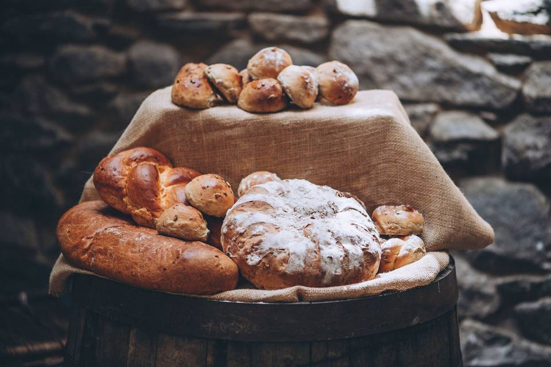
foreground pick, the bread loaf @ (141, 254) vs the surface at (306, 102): bread loaf @ (141, 254)
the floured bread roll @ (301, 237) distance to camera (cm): 111
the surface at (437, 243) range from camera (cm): 128
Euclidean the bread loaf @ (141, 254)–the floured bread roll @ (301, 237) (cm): 23
